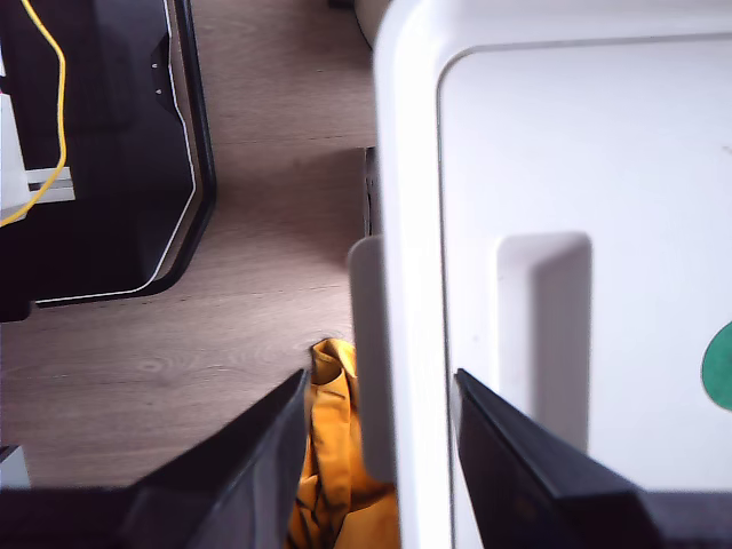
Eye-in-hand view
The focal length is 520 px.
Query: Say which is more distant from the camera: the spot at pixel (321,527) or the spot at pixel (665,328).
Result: spot at pixel (321,527)
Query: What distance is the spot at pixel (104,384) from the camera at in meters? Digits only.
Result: 0.834
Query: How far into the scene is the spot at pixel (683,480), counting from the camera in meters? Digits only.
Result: 0.190
